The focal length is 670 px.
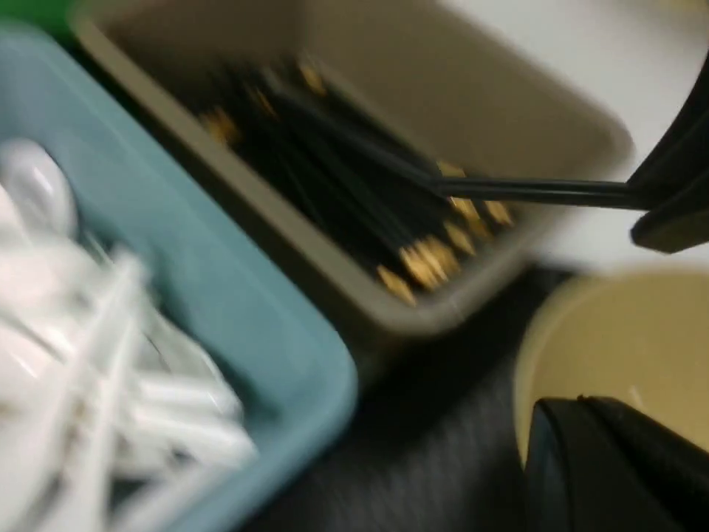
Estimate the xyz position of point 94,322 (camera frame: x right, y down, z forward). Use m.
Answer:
(-0.130, 0.028, 0.329)

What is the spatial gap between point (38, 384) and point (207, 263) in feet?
0.324

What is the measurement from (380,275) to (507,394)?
104mm

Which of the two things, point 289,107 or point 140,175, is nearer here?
point 140,175

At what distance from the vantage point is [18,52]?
372 millimetres

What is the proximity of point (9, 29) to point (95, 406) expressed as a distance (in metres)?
0.224

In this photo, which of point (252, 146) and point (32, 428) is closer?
point (32, 428)

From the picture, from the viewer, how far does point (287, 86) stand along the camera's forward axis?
52.2cm

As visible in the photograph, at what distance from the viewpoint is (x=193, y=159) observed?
36.8cm

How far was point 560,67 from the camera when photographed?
63.9 centimetres

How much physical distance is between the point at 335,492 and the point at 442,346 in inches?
4.48

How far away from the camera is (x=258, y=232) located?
0.358 metres

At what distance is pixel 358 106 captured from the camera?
1.760 feet

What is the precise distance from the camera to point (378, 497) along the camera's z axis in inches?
13.73

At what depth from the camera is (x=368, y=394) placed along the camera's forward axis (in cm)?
38.2

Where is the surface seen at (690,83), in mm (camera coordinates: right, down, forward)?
(317, -172, 647)
